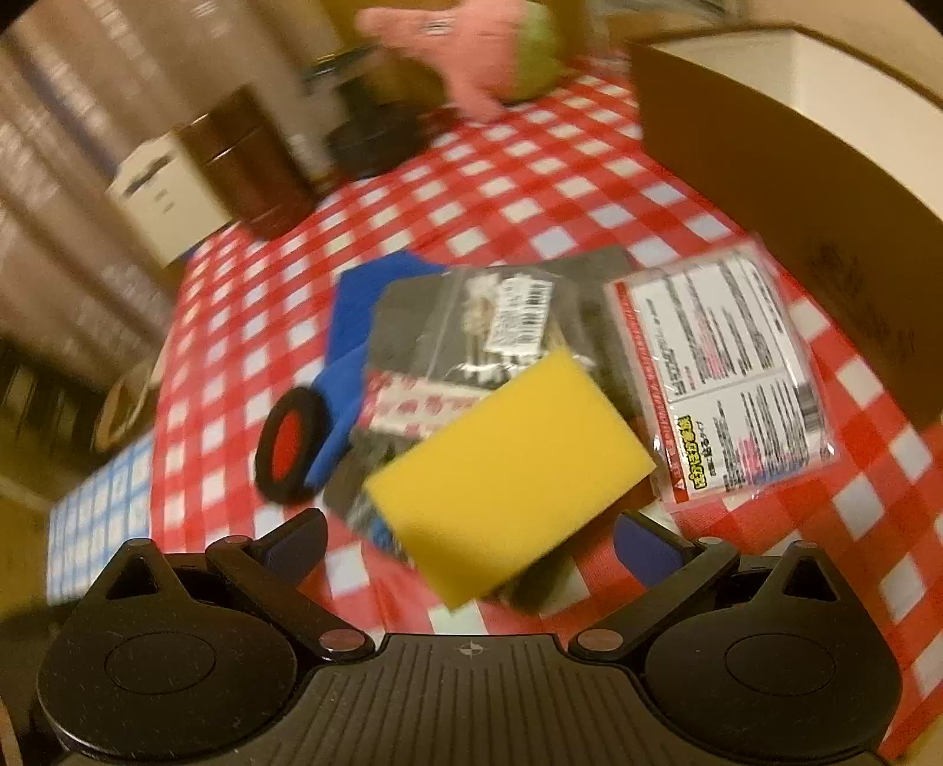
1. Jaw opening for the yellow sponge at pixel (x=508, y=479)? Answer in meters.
0.067 meters
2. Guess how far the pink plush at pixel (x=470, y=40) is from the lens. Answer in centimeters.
37.4 centimeters
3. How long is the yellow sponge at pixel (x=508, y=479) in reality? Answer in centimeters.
10.7 centimeters
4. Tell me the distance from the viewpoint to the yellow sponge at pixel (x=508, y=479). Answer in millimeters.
178 millimeters
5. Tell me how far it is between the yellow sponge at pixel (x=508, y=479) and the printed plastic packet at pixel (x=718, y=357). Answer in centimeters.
13.3 centimeters
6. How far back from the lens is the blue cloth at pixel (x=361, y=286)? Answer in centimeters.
32.3 centimeters
